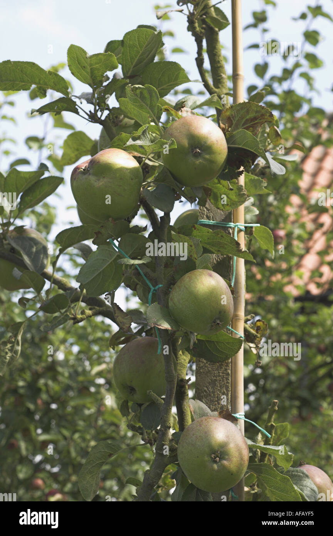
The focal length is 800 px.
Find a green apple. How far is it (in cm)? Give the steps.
Location: (213, 454)
Edges: (199, 418), (226, 490)
Apparent span = √((226 − 199)² + (490 − 418)²) = 77 px
Actual span ≈ 7.6 cm
Depth = focal length × actual span ÷ apparent span = 800 × 7.6 ÷ 77 = 79.0 cm
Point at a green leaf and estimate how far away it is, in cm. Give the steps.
Location: (217, 241)
Edges: (182, 226), (254, 259)
Apparent span = √((254 − 182)² + (259 − 226)²) = 79 px
Actual span ≈ 8.5 cm
Depth = focal length × actual span ÷ apparent span = 800 × 8.5 ÷ 79 = 86.1 cm
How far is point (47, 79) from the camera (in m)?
0.92
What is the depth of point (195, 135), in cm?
82.4
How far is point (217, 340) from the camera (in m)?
0.87
